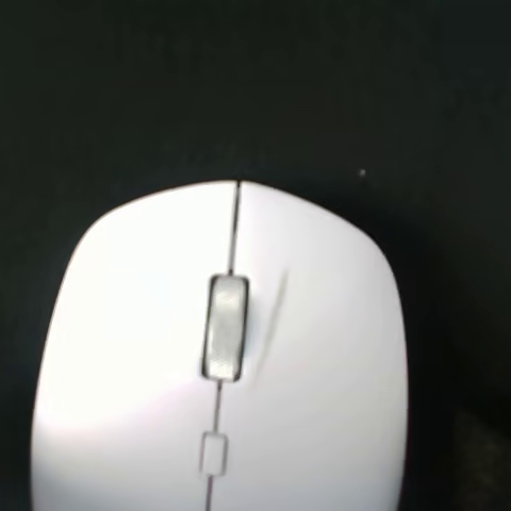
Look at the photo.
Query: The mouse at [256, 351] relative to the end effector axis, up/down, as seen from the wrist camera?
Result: Up: 17 mm.
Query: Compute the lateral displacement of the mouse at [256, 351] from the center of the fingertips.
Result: Right: 10 mm.
